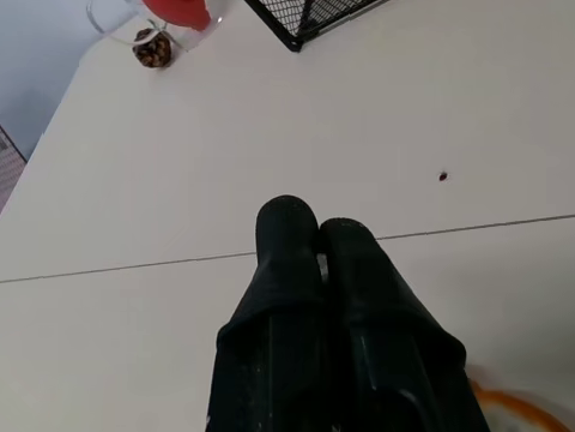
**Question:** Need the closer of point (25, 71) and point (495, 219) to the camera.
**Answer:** Point (495, 219) is closer to the camera.

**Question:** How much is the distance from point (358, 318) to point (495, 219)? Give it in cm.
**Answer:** roughly 12.5 cm

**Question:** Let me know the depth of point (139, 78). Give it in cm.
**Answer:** Roughly 49.6 cm from the viewpoint.

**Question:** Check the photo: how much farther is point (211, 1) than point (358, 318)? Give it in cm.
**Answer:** Estimated 38.8 cm.

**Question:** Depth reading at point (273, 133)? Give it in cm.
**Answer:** Its depth is about 28.5 cm.

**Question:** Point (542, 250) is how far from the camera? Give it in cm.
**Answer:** That's 15.5 cm.

